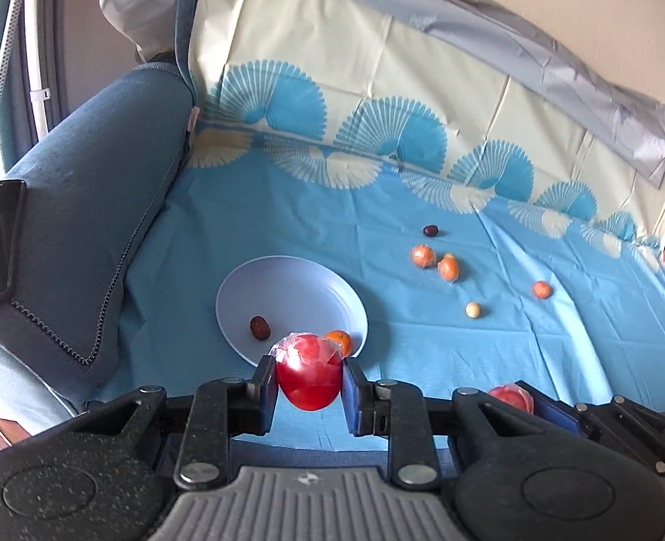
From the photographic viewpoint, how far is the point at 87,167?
0.372 m

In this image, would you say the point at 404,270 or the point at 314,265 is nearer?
the point at 314,265

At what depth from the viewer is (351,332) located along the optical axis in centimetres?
49.0

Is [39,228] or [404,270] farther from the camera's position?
[404,270]

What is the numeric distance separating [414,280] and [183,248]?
375 mm

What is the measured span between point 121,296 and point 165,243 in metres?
0.129

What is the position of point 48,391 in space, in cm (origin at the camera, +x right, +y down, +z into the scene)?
(-27.1, 11.6, 26.5)

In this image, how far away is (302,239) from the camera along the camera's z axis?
61.6cm

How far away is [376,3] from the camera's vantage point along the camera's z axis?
61.6 cm

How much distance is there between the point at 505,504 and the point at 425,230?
684 mm

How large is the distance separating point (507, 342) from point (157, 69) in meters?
0.863

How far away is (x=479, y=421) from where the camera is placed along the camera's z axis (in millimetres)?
80

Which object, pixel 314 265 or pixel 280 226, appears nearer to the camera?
pixel 314 265

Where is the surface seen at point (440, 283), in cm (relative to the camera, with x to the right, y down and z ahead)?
(18.9, 2.2, 62.6)

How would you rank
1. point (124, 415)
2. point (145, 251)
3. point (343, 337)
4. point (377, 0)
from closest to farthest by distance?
point (124, 415)
point (343, 337)
point (145, 251)
point (377, 0)

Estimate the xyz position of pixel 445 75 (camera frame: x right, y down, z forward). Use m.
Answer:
(0.261, -0.441, 0.731)

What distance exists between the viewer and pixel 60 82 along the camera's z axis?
76.5 cm

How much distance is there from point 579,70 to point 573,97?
100mm

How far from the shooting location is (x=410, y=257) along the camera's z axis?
2.149 feet

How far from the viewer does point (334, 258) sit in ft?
1.984

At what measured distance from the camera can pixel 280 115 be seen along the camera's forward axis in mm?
746

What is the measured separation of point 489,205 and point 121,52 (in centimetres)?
106.9

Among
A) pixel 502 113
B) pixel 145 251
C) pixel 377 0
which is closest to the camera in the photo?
pixel 145 251
